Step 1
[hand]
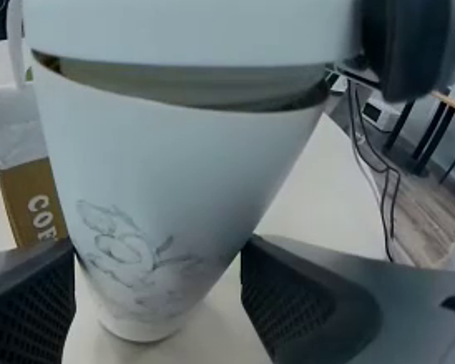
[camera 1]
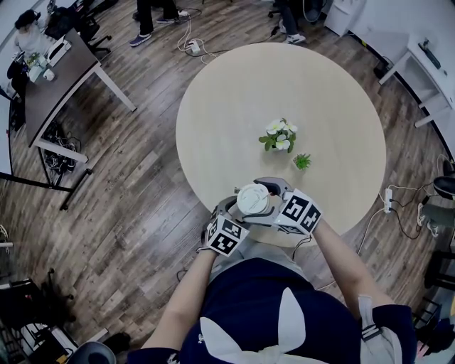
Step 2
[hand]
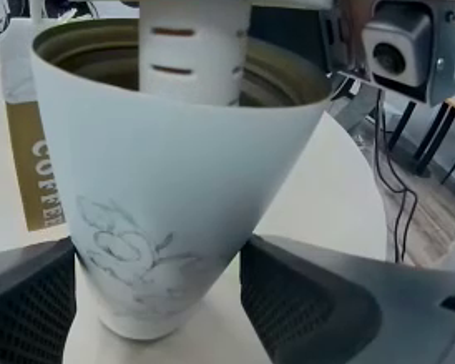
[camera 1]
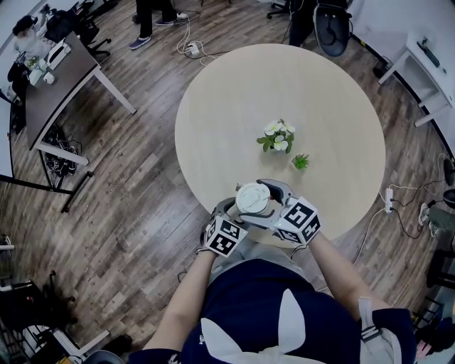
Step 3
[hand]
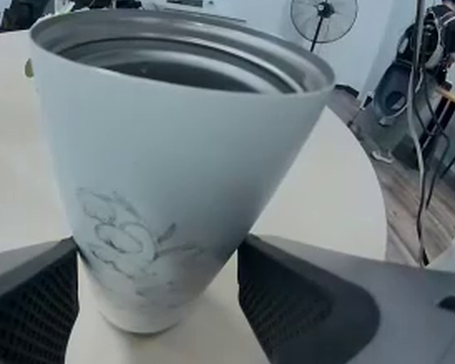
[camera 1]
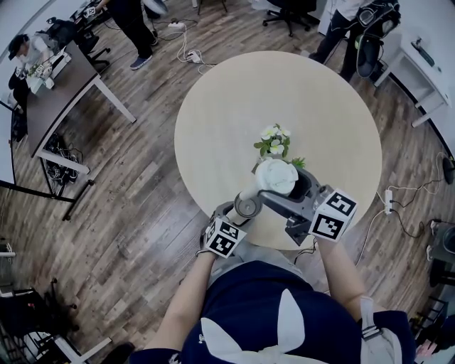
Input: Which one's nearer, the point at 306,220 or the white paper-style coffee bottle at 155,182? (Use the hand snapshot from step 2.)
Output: The white paper-style coffee bottle at 155,182.
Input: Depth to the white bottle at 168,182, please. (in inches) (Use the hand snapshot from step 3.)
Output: 1.8 in.
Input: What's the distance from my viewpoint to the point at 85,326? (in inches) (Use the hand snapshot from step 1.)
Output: 5.7 in.
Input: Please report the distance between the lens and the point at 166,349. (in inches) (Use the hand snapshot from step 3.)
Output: 6.0 in.
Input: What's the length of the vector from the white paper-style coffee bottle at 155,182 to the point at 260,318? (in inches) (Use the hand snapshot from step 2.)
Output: 3.0 in.
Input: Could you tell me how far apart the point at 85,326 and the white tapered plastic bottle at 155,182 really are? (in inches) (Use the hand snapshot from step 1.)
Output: 6.3 in.
